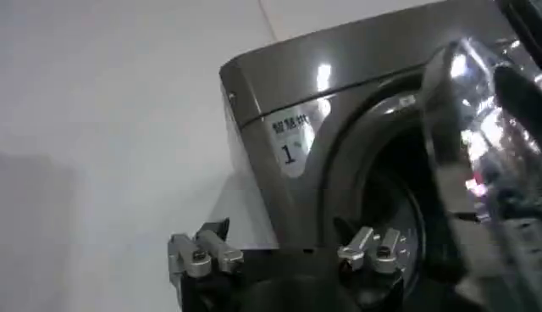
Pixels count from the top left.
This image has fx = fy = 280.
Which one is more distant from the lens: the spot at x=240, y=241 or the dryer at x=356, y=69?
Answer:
spot at x=240, y=241
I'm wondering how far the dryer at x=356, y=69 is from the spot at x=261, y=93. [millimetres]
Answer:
187
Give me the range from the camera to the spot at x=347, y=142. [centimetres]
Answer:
51.1
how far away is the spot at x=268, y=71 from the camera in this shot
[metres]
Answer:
0.520
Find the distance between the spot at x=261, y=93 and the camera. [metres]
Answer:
0.510
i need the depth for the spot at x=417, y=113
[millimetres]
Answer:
535
